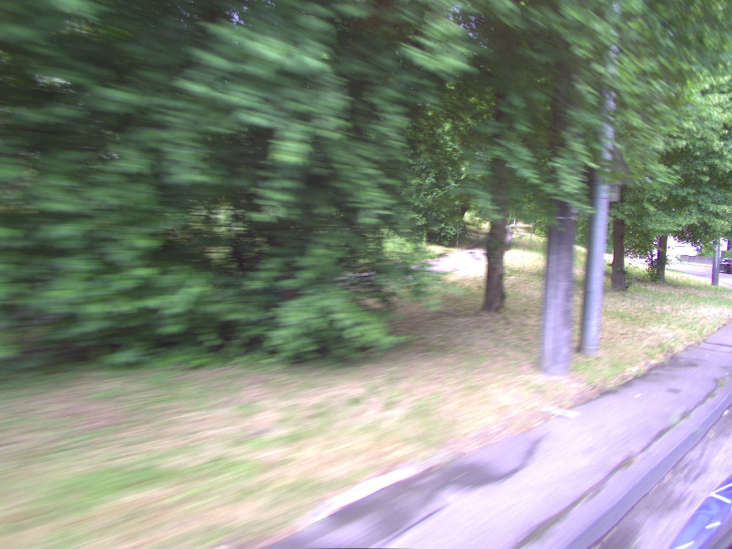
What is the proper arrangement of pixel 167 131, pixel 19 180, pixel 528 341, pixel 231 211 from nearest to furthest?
pixel 167 131 < pixel 19 180 < pixel 231 211 < pixel 528 341

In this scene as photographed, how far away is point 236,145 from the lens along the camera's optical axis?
3748mm

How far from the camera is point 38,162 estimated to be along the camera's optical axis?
4.06m

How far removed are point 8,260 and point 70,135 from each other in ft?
5.27

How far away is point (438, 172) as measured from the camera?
588 centimetres

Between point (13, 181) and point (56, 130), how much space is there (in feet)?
2.57

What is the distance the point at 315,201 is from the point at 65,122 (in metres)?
2.27

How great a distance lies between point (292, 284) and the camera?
4574mm

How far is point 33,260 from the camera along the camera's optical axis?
4.51 meters

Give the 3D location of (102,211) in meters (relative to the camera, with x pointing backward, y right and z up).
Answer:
(-3.91, -2.29, 0.53)

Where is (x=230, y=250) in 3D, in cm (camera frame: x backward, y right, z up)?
(-641, -192, 33)

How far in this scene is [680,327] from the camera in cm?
992

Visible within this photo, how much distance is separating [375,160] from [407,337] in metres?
3.56

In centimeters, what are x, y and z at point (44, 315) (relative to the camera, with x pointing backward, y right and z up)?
(-404, -288, -35)

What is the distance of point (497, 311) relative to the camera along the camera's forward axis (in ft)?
30.1

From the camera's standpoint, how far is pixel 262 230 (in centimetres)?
463

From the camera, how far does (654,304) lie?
13.7m

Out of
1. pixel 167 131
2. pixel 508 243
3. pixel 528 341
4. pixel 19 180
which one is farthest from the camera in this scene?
pixel 508 243

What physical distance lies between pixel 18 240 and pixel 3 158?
2.34 feet

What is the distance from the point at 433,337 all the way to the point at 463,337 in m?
0.54

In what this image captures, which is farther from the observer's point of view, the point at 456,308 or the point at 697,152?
the point at 697,152

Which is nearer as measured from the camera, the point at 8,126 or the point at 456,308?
the point at 8,126

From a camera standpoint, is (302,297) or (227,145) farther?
(302,297)
